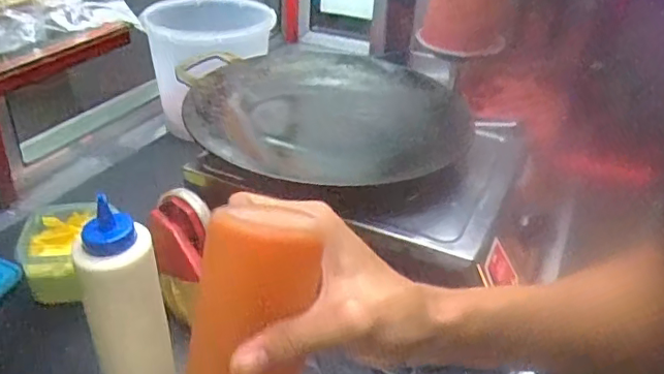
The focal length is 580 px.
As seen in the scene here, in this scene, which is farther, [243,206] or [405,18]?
[405,18]

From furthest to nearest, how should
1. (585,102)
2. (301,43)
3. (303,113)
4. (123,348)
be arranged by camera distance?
1. (301,43)
2. (585,102)
3. (303,113)
4. (123,348)

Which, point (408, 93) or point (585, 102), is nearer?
point (408, 93)

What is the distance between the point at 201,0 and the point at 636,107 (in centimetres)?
72.5

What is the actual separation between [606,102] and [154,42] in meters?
0.720

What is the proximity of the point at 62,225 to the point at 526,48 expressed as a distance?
0.709m

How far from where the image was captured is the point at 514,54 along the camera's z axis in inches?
35.40

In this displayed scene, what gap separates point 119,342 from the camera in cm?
46.0

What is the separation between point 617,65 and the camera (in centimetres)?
96.0

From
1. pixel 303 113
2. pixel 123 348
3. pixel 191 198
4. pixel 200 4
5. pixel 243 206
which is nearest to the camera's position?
pixel 243 206

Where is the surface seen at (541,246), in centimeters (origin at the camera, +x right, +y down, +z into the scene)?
(23.1, 6.5, 65.7)

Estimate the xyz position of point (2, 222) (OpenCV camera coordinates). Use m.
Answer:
(-0.426, 0.046, 0.732)

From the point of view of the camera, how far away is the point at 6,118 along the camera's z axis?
0.717 meters

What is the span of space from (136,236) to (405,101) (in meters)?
0.409

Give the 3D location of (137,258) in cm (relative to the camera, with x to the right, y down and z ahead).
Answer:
(-14.4, 5.3, 42.5)

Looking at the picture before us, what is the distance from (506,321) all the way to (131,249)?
263mm

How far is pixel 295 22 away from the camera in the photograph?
3.853 ft

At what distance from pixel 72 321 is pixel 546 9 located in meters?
0.792

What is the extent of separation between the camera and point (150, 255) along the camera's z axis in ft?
1.415

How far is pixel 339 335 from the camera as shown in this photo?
0.287 m

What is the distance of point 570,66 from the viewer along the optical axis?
3.087 feet

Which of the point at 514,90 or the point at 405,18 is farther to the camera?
the point at 405,18

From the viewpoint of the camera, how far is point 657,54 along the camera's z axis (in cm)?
96.8
